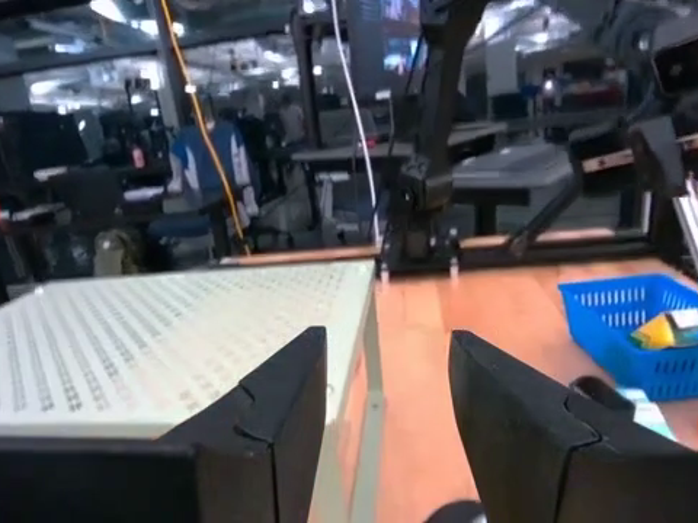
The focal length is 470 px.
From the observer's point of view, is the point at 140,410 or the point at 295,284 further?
the point at 295,284

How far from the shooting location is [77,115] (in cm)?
277.7

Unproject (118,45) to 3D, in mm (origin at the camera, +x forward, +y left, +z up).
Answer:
(2648, 1313, 1229)

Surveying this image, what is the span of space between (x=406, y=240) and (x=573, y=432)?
64.9 cm

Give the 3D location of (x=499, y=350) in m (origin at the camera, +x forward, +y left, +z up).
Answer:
(0.094, -0.030, -0.018)

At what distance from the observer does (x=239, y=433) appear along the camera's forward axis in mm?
60

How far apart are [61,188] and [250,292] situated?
1907 mm

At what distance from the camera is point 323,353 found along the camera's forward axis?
9.1 centimetres

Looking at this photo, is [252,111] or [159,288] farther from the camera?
[252,111]

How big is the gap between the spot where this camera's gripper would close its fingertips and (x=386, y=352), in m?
0.386

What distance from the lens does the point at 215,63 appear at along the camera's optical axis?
8.939 feet

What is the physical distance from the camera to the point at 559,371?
1.384 feet

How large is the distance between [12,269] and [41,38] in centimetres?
133.3

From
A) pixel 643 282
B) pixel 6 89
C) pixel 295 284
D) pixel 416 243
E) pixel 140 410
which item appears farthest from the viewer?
pixel 6 89

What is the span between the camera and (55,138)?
9.003 feet

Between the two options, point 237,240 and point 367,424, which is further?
point 237,240

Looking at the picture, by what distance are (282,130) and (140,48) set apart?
0.908 meters

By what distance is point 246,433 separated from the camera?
0.196 feet

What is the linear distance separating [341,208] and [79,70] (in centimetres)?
178.1

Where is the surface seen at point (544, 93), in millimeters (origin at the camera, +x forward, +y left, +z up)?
(2872, -1185, 1019)

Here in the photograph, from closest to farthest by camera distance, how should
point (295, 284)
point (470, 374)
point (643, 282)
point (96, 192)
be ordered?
1. point (470, 374)
2. point (295, 284)
3. point (643, 282)
4. point (96, 192)

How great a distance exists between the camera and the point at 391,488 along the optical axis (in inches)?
12.48

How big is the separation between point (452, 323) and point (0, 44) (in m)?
3.244

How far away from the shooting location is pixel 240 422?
0.063 m

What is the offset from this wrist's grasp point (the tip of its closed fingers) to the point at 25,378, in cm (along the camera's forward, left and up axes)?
(14.8, 19.0, -4.5)

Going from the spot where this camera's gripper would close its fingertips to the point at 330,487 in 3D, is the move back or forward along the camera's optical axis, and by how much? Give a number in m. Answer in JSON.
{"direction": "forward", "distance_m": 0.109}

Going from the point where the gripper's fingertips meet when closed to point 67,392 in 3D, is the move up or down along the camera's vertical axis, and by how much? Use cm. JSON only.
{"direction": "down", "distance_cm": 4.8}
